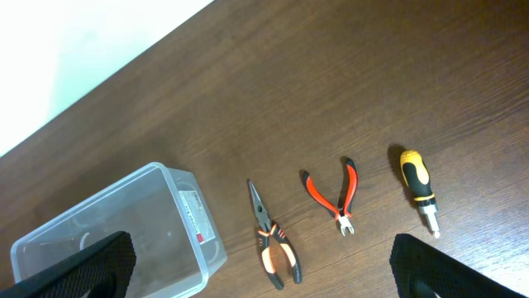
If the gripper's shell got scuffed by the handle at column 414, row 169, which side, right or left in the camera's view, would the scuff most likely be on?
right

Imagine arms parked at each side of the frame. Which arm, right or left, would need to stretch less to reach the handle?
right

